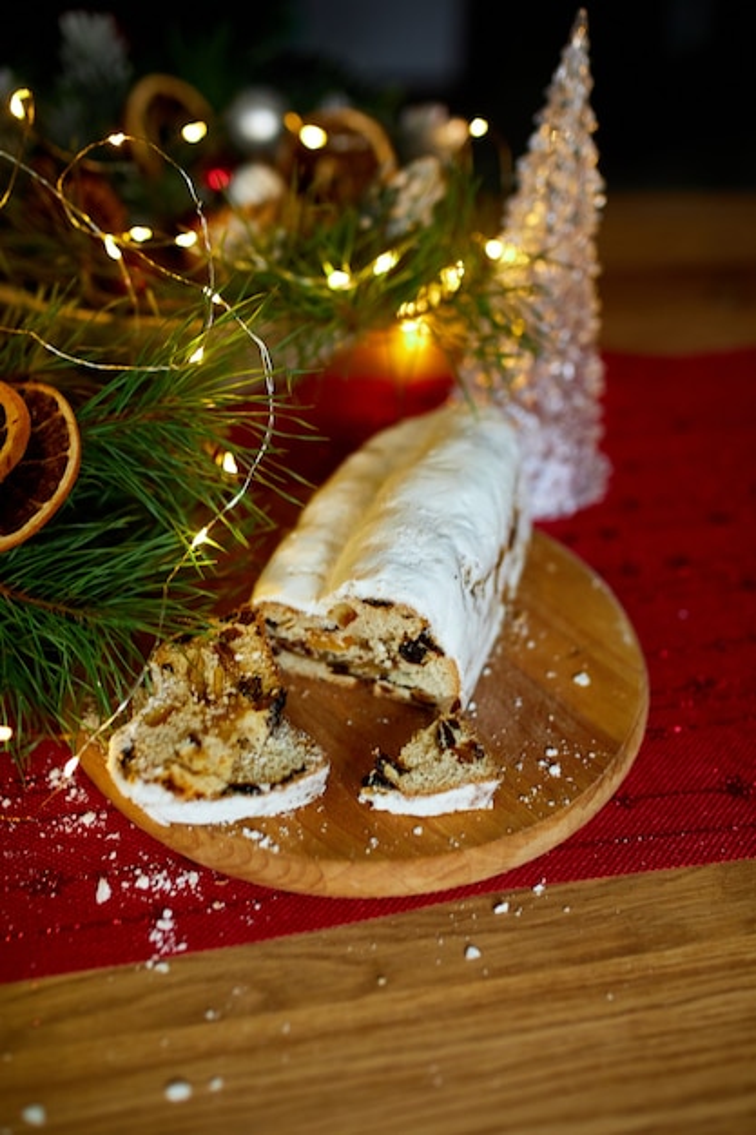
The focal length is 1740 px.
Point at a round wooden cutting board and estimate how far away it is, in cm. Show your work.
Position in the image: (517, 717)
Edge pixels: (218, 869), (642, 657)
Span in pixels = √((642 - 218)² + (869 - 657)²) = 474 px
True span ≈ 22.9 cm
Depth = focal length · true span / span in pixels = 1740 · 22.9 / 474 = 84.1 cm
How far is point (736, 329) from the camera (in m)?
1.293
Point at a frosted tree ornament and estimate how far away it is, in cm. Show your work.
Position in the image: (555, 298)
Edge pixels: (552, 515), (581, 11)
Span in pixels = √((581 - 552)² + (515 - 11)²) = 505 px
True span ≈ 29.4 cm
Depth = focal length · true span / span in pixels = 1740 · 29.4 / 505 = 101.3 cm
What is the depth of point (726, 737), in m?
0.882
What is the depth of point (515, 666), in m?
0.901
